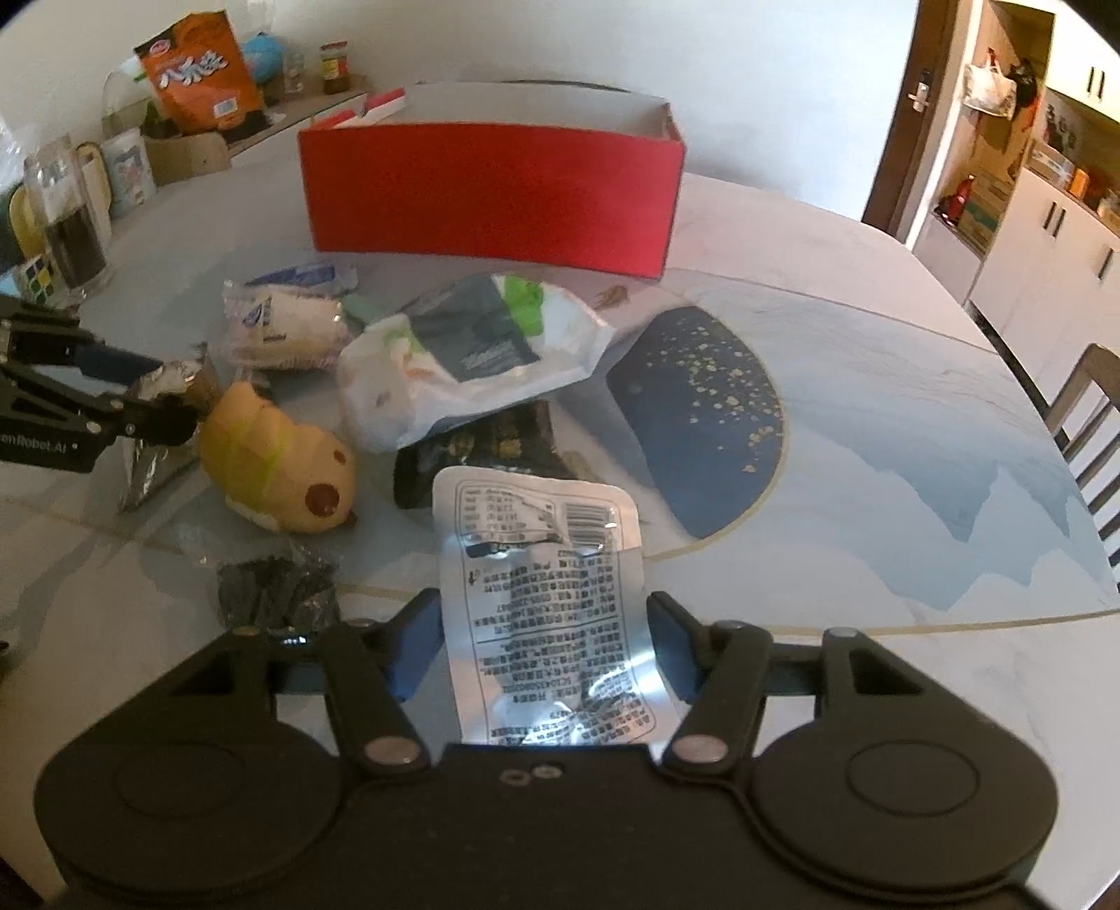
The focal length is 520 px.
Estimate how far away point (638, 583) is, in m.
0.137
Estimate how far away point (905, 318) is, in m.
0.376
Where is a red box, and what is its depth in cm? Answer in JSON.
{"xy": [530, 172], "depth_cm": 30.5}
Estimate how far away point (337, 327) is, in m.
0.250
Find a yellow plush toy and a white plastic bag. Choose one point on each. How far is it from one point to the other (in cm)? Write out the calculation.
Yellow plush toy: pixel (281, 472), depth ~ 17.7 cm
White plastic bag: pixel (480, 346), depth ~ 21.9 cm
Difference across the image ~ 8.9 cm
Depth difference = 21.9 - 17.7 = 4.2 cm
Total distance = sqrt(difference across the image**2 + depth difference**2) = sqrt(8.9**2 + 4.2**2) = 9.8 cm
